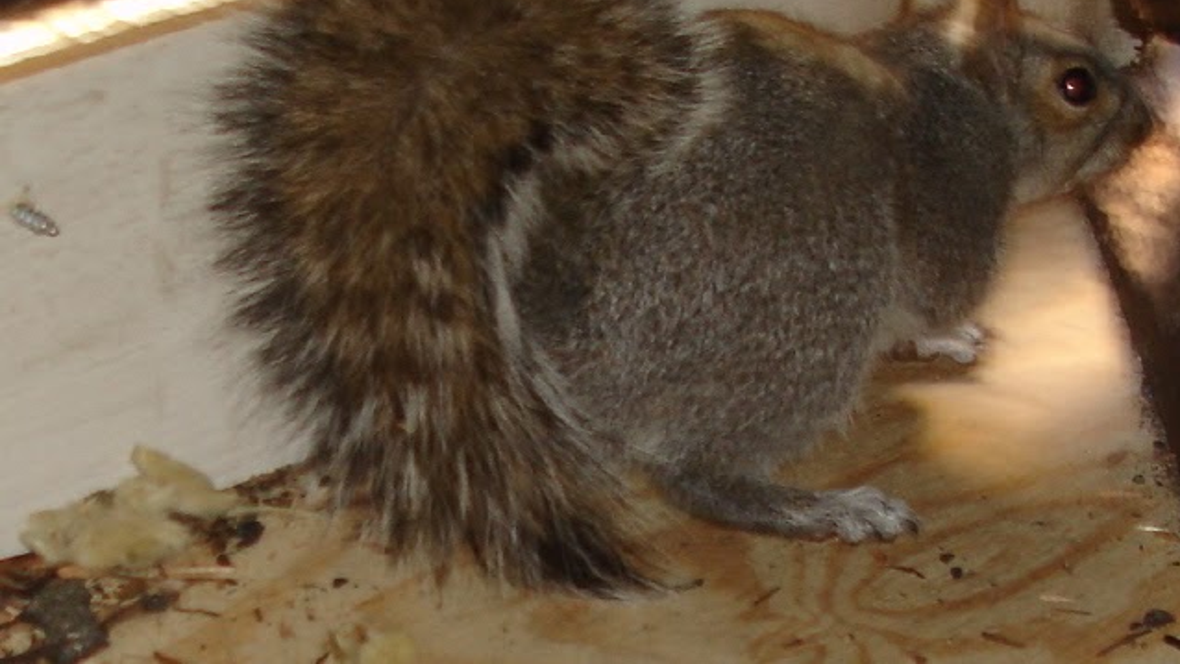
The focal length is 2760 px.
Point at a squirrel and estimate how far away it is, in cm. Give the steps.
Position in the image: (618, 230)
Edges: (241, 289), (1151, 126)
Span in pixels = sqrt((1151 - 241)^2 + (289 - 126)^2) = 924 px
Physical span ≈ 23.0 cm
Distance = focal length * physical span / span in pixels = 2760 * 23.0 / 924 = 68.7 cm
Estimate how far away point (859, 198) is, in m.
0.72
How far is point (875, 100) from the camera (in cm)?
74.8
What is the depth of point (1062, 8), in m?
0.86
